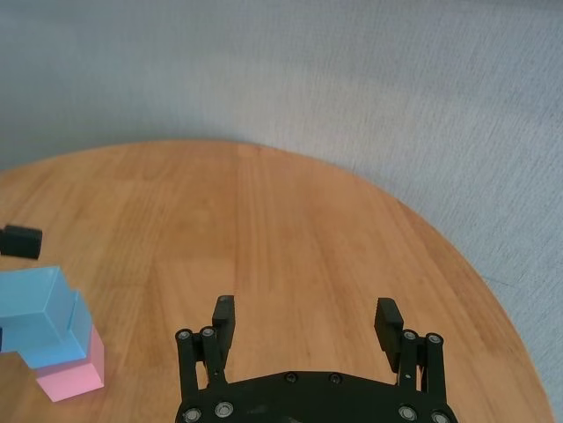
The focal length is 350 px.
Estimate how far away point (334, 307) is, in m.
0.289
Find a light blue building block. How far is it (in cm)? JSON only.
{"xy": [36, 295], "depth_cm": 17.5}
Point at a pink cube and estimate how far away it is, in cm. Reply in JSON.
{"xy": [69, 379], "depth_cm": 20.9}
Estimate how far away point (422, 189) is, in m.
0.455
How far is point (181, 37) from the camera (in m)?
0.475
